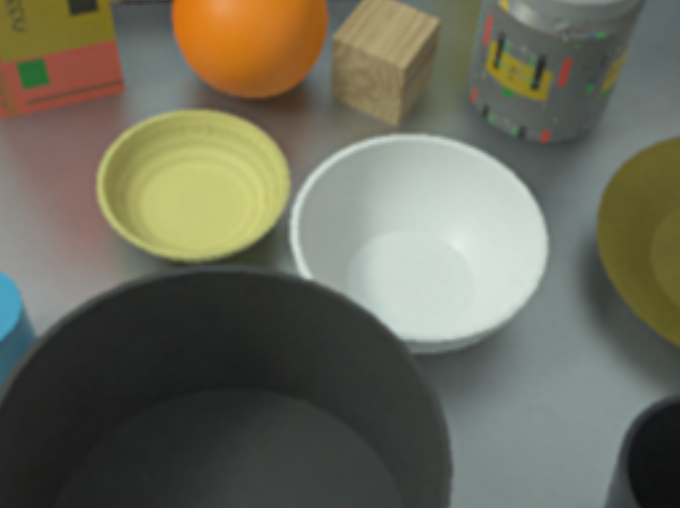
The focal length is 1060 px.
[INFO] lens-to-jar near column 557, row 19 distance: 21.1 inches
[INFO] the spot at column 291, row 443 depth from viewpoint: 18.9 inches
[INFO] Distance (the bowl near column 193, row 185, the jar near column 557, row 19): 8.0 inches
[INFO] the bowl near column 193, row 185 distance from viewpoint: 22.4 inches
[INFO] range to the spot at column 98, row 77: 23.4 inches
[INFO] closest to lens, the spot at column 72, row 1 or the spot at column 283, row 309: the spot at column 283, row 309
[INFO] the spot at column 673, row 380 camera range: 20.2 inches
[INFO] the spot at column 602, row 314 distance from viewpoint: 21.1 inches
